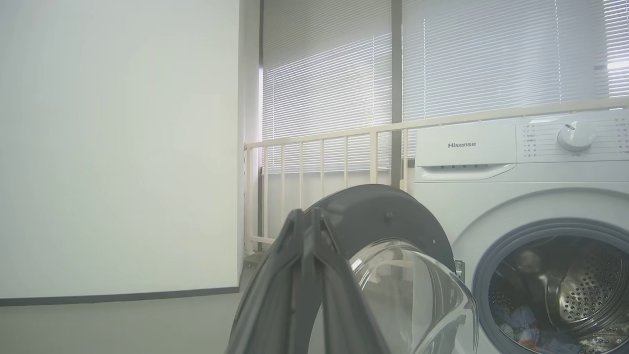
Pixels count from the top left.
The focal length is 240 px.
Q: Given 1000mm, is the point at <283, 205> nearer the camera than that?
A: No.
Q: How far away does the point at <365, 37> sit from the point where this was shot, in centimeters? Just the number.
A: 151.5
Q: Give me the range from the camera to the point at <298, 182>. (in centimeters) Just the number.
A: 156.9
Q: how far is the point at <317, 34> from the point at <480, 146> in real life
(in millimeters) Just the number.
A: 1556
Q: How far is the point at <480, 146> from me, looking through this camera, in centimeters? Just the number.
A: 49.1
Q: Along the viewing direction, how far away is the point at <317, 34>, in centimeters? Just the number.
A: 169.4
